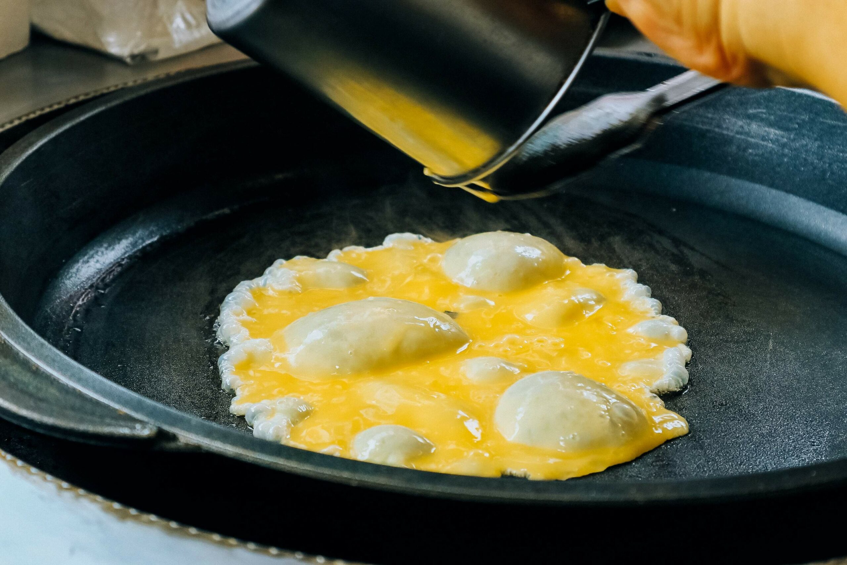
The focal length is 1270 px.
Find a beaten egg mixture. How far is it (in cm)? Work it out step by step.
Position in the image: (455, 357)
Endpoints: (221, 341), (685, 371)
Span in pixels = √((685 − 221)² + (371 − 341)²) = 465 px
Physical span ≈ 18.5 cm
Depth = focal length × physical span ÷ span in pixels = 1270 × 18.5 ÷ 465 = 50.5 cm
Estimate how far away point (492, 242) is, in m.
0.575
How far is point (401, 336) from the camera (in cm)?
50.4
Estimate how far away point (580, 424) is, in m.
0.462
